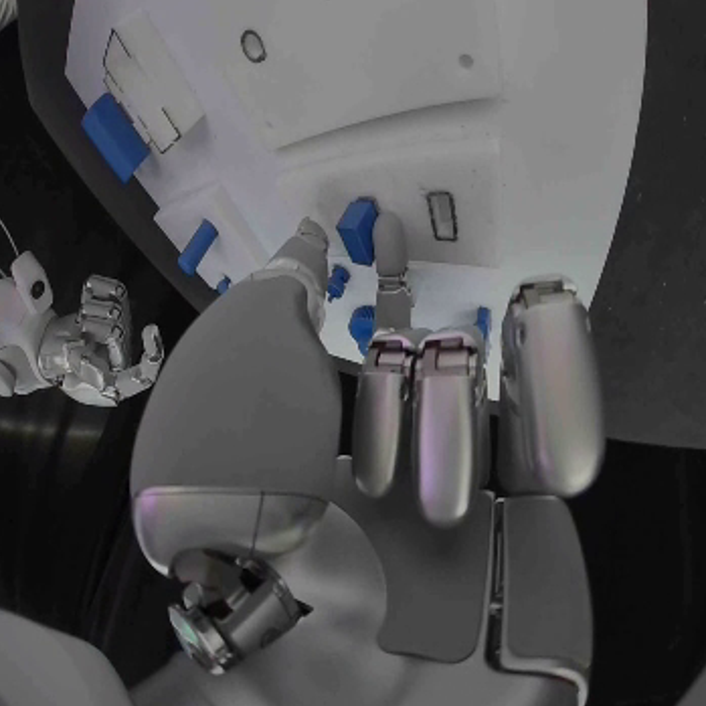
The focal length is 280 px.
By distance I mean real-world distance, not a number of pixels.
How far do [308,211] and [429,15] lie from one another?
10.5 cm

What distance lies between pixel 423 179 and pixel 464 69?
0.134 ft

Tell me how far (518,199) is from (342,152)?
0.08 meters

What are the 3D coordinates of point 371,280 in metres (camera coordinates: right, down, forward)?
(0.013, -0.041, 0.190)

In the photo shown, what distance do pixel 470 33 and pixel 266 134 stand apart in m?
0.10

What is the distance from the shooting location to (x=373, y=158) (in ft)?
0.34

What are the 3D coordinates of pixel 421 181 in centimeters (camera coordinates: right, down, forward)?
(2.9, -5.6, 10.2)

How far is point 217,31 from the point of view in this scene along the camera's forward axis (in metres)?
0.08

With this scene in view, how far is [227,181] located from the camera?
164 millimetres

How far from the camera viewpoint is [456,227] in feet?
0.37

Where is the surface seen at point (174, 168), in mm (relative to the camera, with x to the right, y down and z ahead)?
(-147, -116, 176)

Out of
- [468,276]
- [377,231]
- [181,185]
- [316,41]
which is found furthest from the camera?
[181,185]

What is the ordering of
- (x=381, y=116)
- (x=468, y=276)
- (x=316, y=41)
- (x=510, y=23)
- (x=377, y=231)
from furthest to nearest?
(x=468, y=276) > (x=377, y=231) > (x=381, y=116) > (x=316, y=41) > (x=510, y=23)

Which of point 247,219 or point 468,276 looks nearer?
point 468,276

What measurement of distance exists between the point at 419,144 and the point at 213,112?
120mm

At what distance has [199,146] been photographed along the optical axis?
147mm

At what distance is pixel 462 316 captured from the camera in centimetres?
17.5

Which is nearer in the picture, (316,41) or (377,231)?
(316,41)

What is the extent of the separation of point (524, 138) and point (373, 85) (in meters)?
0.06

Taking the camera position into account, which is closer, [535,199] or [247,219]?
[535,199]

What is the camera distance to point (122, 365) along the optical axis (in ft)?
0.76

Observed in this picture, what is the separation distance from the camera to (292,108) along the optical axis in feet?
0.32

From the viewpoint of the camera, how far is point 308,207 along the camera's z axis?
0.468 ft
